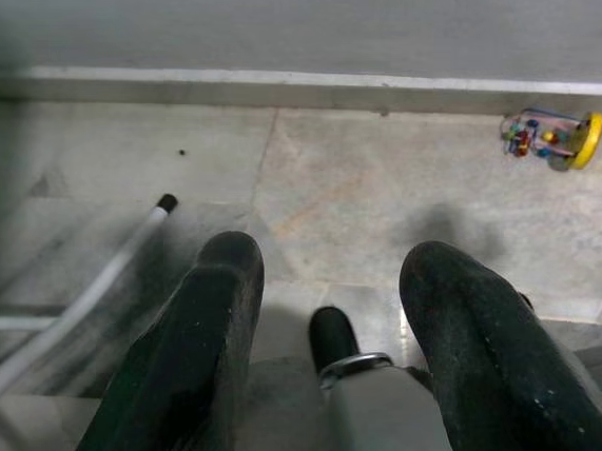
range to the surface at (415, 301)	95 millimeters
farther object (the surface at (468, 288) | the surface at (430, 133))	the surface at (430, 133)
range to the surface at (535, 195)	673 millimeters
